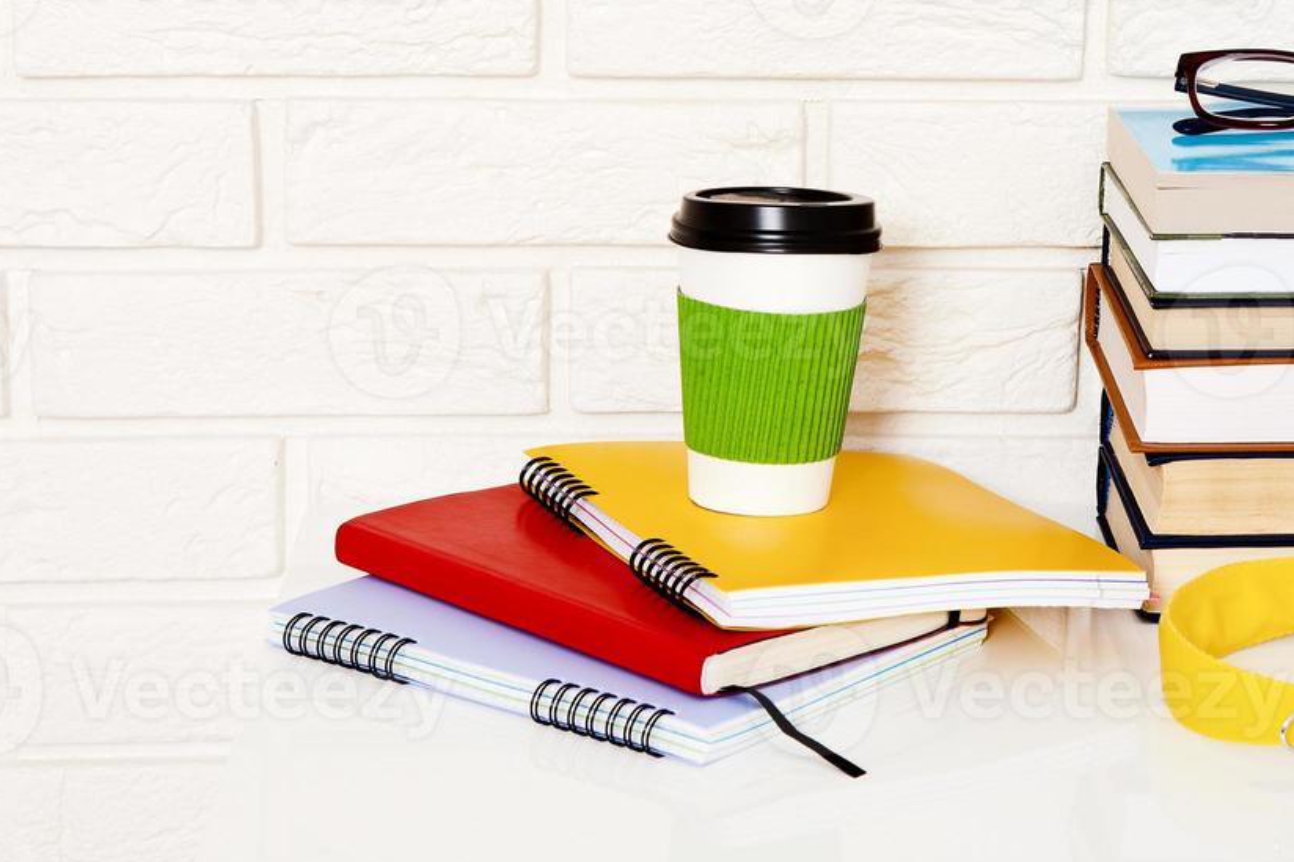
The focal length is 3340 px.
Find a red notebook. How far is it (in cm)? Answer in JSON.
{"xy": [584, 594], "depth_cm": 124.8}
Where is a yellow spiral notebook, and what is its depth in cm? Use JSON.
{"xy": [833, 545], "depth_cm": 128.8}
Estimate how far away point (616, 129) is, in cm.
146.7
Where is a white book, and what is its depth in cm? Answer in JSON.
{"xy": [580, 677], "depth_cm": 122.6}
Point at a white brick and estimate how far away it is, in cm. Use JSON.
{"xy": [823, 2], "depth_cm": 145.9}
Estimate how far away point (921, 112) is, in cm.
147.6
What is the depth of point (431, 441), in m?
1.496
